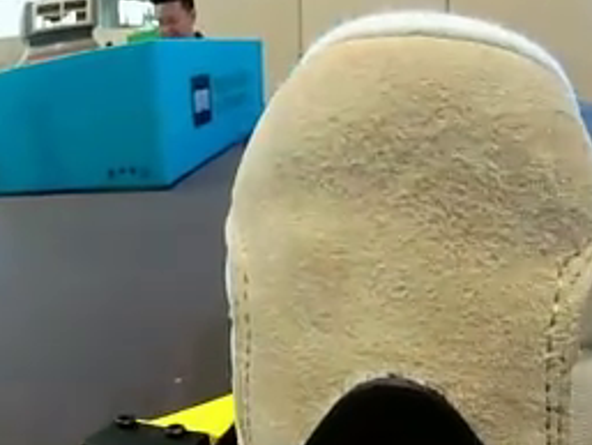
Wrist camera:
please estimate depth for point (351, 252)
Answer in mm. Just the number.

72

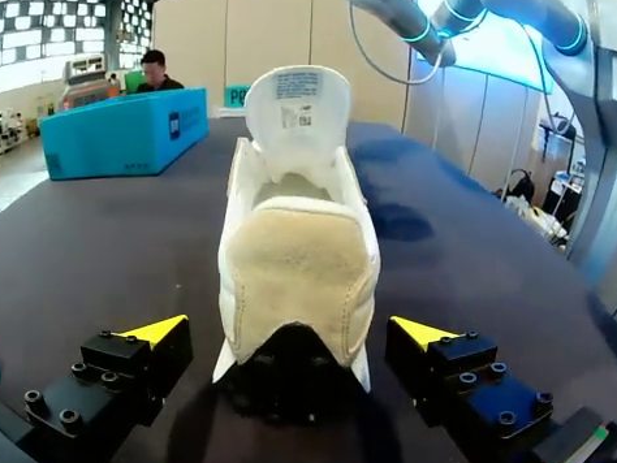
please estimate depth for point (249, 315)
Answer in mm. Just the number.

99

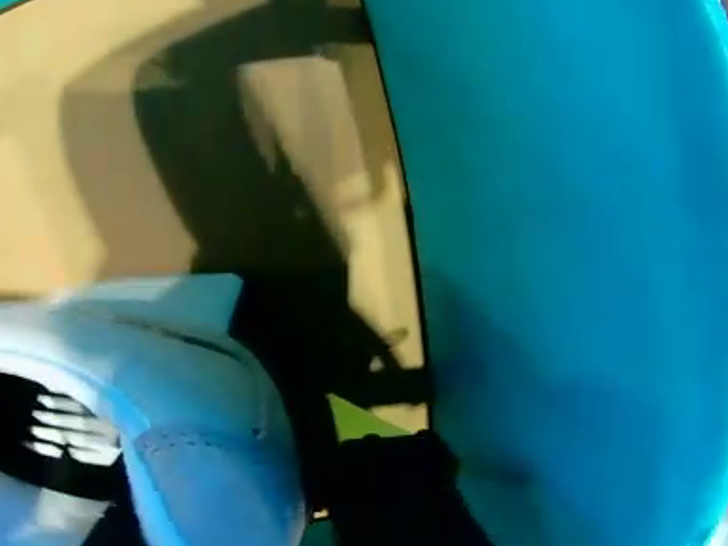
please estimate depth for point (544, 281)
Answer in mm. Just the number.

85

